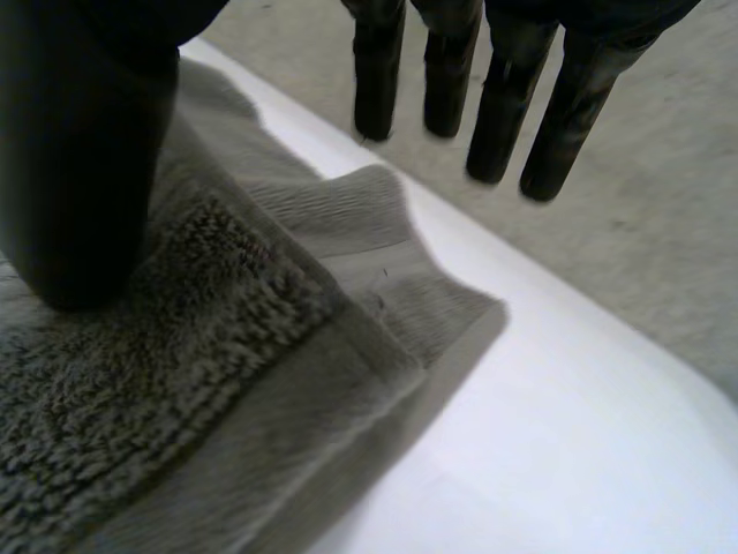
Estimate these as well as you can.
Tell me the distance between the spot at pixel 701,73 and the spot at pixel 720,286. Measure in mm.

~265mm

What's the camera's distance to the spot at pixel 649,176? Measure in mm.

~577mm

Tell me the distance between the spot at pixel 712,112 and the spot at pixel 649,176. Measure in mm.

~99mm

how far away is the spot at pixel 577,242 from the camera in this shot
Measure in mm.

~607mm

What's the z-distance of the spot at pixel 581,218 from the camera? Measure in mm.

~604mm

